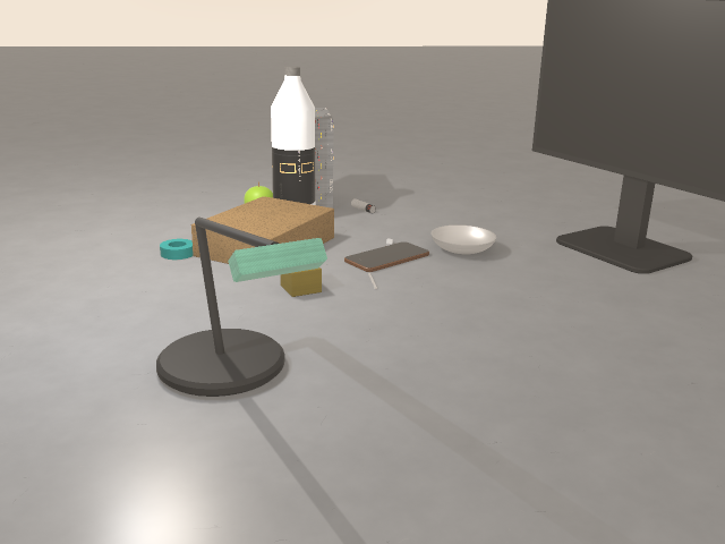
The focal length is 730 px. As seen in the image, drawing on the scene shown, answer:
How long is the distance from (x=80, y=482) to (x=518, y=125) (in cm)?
230.6

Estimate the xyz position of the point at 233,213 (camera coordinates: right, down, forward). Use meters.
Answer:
(-0.239, -0.109, 1.379)

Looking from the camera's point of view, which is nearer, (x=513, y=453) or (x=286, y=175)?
(x=513, y=453)

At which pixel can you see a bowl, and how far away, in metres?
(463, 238), 1.439 metres

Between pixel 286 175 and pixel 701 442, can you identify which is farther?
pixel 286 175

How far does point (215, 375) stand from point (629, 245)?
0.883m

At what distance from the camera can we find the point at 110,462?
76.3 cm

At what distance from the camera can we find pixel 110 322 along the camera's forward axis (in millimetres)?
1073

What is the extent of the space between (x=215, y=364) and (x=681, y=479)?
1.811 ft

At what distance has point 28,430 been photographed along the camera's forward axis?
817mm

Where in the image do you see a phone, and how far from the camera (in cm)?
(386, 256), 133.2 cm

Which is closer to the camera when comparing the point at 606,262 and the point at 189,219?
the point at 606,262

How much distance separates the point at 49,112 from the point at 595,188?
1.936m

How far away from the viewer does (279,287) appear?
1.208 m

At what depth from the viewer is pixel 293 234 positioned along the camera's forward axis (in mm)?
1310

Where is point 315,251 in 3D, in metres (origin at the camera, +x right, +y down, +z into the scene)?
(-0.046, -0.021, 0.725)

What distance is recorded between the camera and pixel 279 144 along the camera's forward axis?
146.9 cm

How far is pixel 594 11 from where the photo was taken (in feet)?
4.488

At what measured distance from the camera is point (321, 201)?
1.600 metres

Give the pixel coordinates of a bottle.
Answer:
[293,141]
